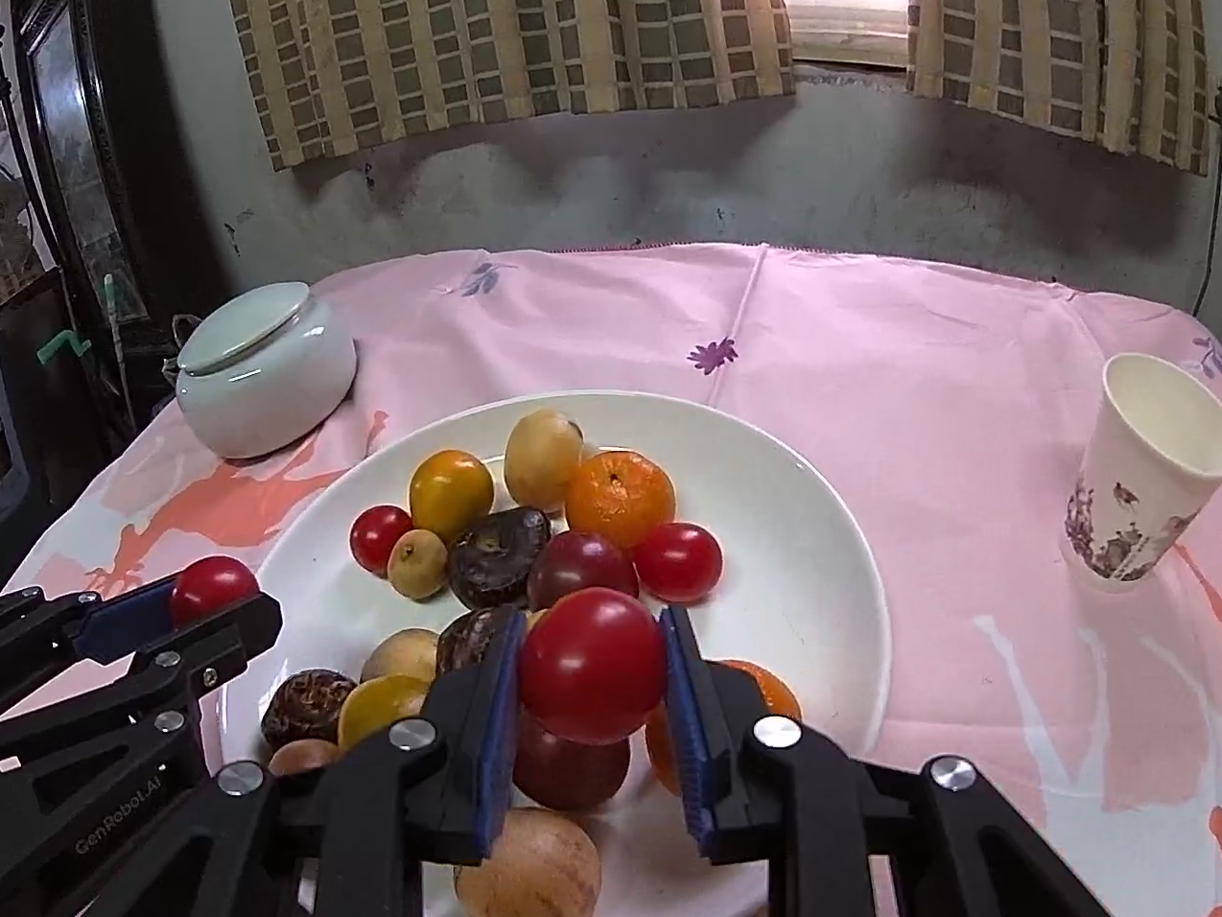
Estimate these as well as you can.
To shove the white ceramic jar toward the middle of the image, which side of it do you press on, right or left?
left
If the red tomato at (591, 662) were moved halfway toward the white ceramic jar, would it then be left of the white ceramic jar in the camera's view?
no
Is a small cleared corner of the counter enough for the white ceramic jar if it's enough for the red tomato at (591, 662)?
no
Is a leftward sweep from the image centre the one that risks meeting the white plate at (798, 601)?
no
